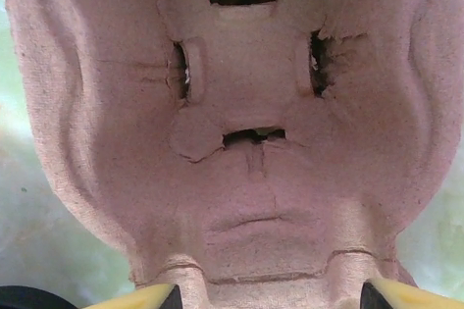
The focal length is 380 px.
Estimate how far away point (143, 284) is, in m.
0.097
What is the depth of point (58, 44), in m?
0.089
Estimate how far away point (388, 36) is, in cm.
10.0
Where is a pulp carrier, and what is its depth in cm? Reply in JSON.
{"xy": [243, 89], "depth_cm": 13.1}
